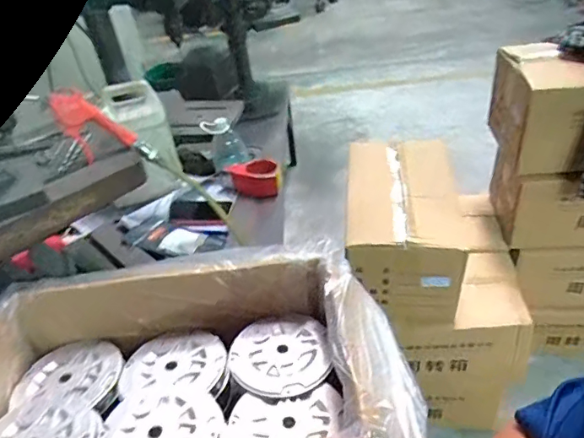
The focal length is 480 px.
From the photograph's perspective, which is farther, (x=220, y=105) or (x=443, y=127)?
(x=443, y=127)

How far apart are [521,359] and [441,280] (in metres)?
0.32

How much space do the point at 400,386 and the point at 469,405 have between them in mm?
793

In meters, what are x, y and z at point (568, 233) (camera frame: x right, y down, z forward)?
(0.673, 0.035, 1.144)

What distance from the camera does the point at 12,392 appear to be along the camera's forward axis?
2.064 ft

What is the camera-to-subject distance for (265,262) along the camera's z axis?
65.2 centimetres

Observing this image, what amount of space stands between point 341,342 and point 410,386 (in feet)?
0.41

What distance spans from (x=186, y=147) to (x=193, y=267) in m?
1.04

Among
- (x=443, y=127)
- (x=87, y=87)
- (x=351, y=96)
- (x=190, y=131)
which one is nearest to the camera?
(x=190, y=131)

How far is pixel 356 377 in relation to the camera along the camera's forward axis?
1.582ft

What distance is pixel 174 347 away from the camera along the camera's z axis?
2.158ft

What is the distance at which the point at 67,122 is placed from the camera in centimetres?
68.1

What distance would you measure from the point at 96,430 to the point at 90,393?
0.180 ft

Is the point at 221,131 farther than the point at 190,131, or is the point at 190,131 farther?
the point at 190,131

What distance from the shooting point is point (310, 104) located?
2732 mm

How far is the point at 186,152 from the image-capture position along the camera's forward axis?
1641 mm

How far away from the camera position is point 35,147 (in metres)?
0.74

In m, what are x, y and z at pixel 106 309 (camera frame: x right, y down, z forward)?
(-0.253, 0.124, 0.659)

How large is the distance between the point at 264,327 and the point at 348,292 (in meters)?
0.14

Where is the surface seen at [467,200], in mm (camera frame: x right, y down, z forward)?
(517, -55, 1388)

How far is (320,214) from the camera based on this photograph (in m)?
2.16

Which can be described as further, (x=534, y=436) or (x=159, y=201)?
(x=159, y=201)

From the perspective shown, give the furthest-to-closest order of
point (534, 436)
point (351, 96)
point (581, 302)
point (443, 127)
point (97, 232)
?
1. point (351, 96)
2. point (443, 127)
3. point (581, 302)
4. point (97, 232)
5. point (534, 436)
